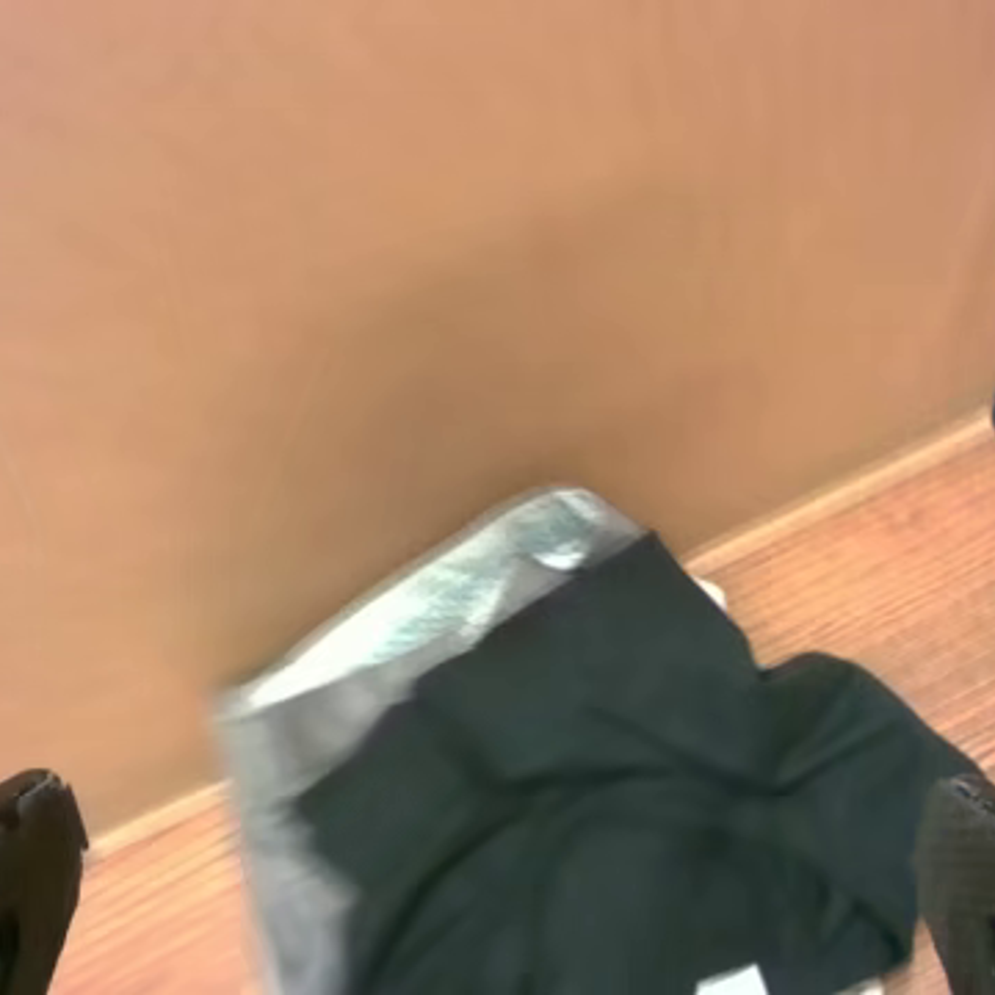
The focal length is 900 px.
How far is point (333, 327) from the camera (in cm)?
35.4
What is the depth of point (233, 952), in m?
0.484
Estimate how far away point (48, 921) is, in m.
0.089
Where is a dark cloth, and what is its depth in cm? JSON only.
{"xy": [612, 819], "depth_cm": 38.8}
